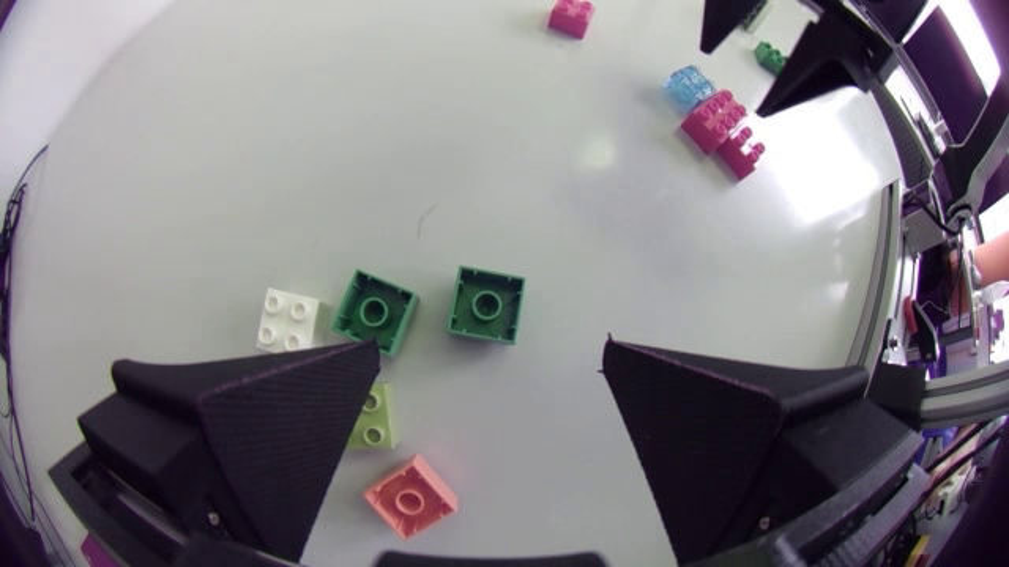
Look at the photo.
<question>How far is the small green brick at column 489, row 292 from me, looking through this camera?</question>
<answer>roughly 162 millimetres</answer>
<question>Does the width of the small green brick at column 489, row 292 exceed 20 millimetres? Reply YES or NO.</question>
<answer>YES</answer>
